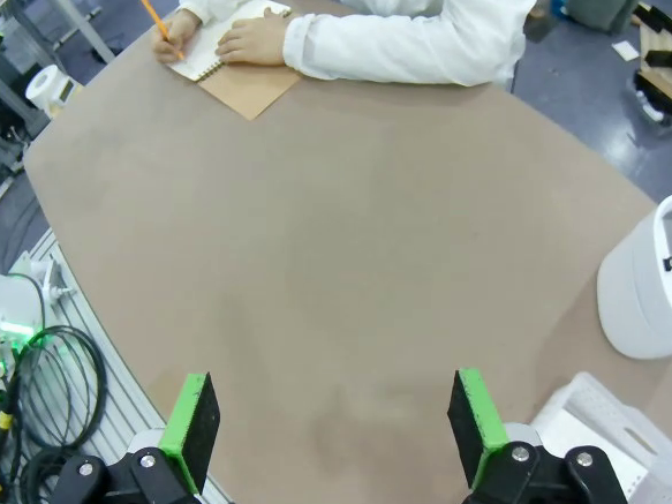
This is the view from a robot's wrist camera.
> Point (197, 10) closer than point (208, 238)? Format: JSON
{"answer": false}
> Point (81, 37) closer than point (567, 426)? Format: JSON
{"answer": false}
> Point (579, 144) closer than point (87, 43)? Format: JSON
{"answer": true}
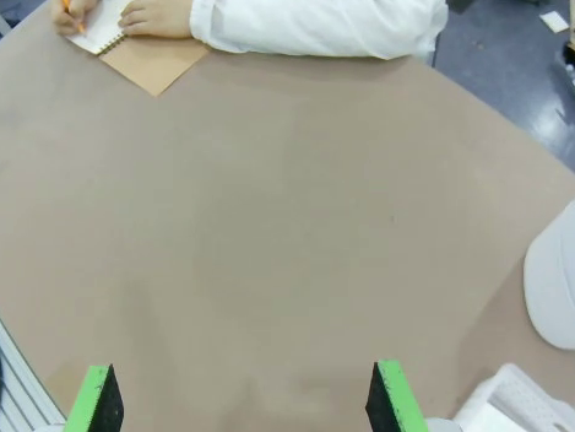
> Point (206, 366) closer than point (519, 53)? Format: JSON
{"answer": true}
